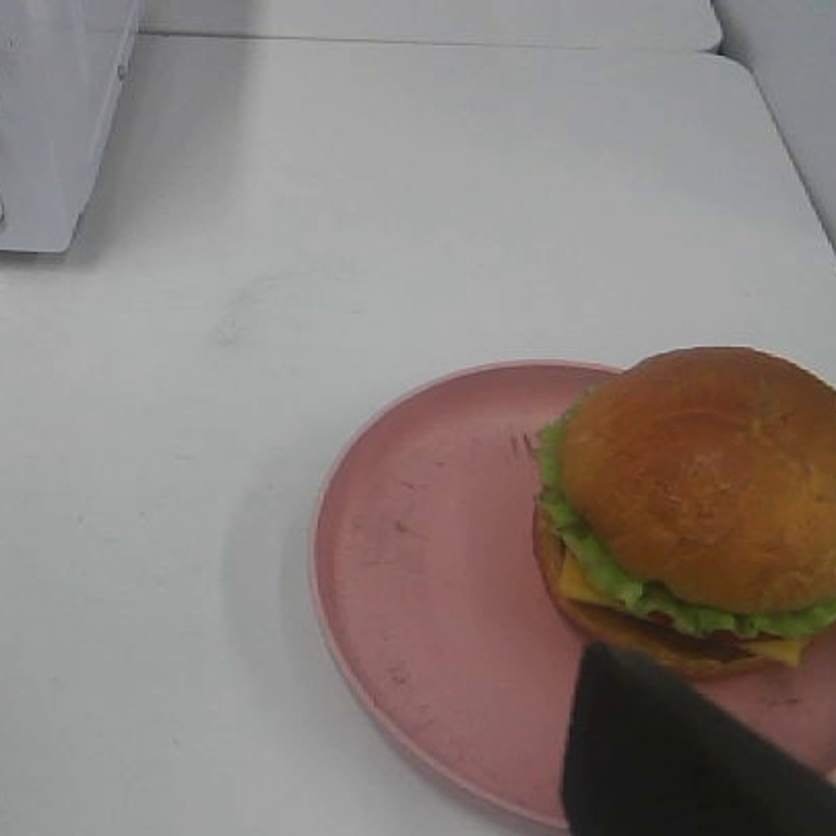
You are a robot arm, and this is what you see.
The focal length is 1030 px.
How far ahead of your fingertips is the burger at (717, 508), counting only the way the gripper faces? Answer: That'd be 7.8 in.
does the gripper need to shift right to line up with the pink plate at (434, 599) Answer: yes
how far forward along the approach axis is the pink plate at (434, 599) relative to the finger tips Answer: The pink plate at (434, 599) is 9.9 in ahead.
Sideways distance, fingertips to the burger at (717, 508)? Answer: Estimate: 5.8 in to the right.
